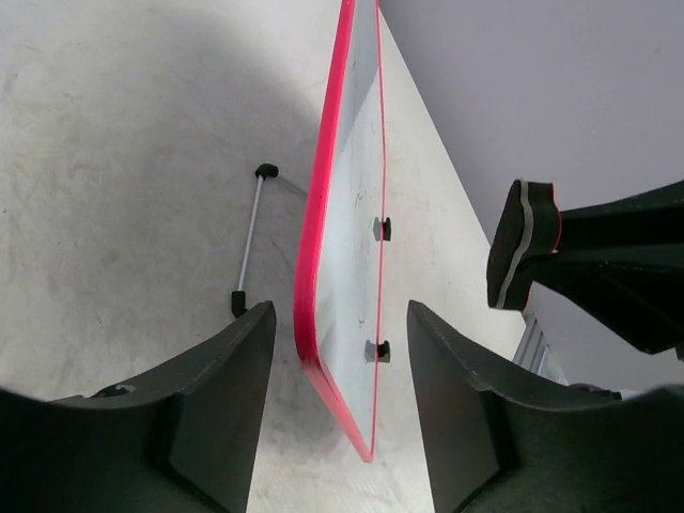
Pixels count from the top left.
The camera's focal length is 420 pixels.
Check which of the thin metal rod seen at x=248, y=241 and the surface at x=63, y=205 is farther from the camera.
The thin metal rod seen at x=248, y=241.
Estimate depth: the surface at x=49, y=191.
0.251 m.
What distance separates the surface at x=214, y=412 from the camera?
0.086 m.
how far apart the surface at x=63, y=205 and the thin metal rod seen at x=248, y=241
0.134 m.
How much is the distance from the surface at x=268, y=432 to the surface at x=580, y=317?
0.717 m.
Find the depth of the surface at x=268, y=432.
0.309 m.
